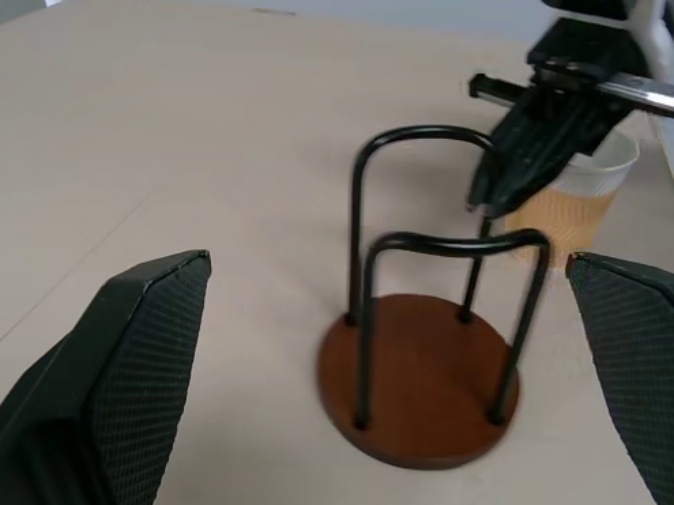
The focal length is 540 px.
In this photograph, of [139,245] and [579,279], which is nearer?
[579,279]

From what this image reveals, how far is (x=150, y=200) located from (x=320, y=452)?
23.4 centimetres

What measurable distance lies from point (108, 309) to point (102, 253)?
0.304 meters

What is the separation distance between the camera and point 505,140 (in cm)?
24.9

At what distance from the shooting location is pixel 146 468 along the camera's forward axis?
0.073m

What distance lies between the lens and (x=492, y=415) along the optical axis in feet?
0.837

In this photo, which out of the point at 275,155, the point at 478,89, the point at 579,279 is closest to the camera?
the point at 579,279

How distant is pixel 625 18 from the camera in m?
0.218

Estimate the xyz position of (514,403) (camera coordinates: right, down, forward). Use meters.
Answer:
(0.086, 0.074, 0.265)

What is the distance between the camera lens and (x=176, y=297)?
8.5cm

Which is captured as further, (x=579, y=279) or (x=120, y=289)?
(x=579, y=279)

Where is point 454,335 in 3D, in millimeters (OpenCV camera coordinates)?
(63, 45, 293)

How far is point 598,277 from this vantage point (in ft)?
0.308

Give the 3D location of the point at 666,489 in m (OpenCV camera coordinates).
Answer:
(0.046, 0.033, 0.076)

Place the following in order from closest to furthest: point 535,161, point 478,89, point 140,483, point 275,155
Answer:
1. point 140,483
2. point 535,161
3. point 478,89
4. point 275,155

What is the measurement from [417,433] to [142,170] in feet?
0.979

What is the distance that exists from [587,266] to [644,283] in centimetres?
1.8

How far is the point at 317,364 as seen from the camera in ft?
0.912

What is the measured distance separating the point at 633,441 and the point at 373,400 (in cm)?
18.7

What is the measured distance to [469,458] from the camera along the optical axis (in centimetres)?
24.6

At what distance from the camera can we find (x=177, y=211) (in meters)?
0.385

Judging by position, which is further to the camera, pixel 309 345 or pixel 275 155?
pixel 275 155
